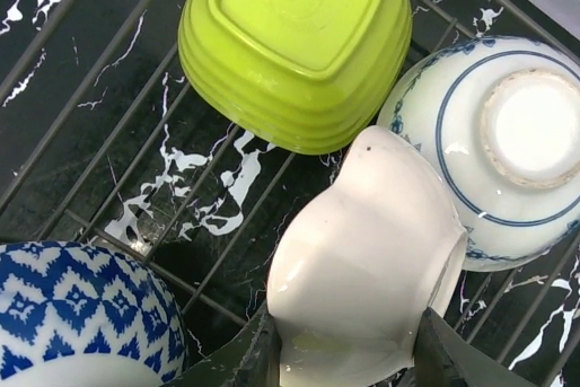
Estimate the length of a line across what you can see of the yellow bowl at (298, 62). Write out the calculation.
Physical size ≈ 9.6 cm
Edge pixels: (184, 69), (398, 69)
Size in pixels = 398 − 184 = 214 px
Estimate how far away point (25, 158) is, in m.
0.228
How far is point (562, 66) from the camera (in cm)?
18.6
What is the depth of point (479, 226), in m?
0.188
